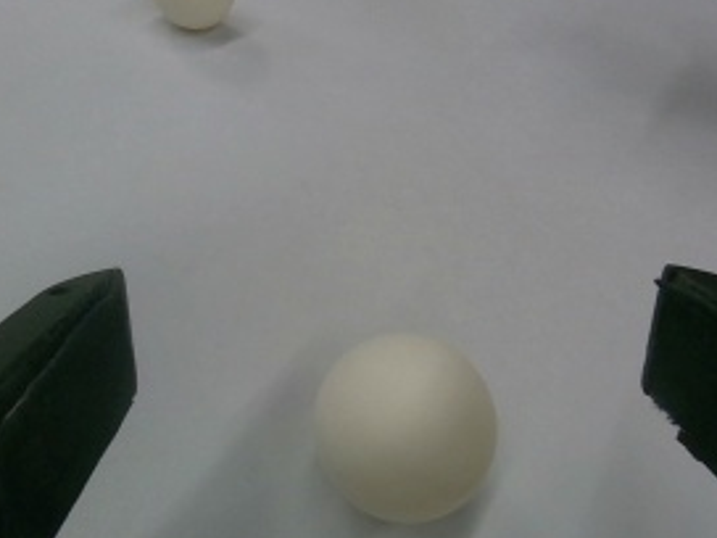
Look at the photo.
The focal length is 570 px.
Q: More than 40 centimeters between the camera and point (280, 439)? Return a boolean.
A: false
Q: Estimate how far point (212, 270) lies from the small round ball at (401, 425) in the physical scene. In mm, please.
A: 86 millimeters
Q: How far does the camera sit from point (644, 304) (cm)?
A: 20.0 centimeters
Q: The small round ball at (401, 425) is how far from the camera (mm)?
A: 112 millimeters
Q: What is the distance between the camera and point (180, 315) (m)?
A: 0.159 meters
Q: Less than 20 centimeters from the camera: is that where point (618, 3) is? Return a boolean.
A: false
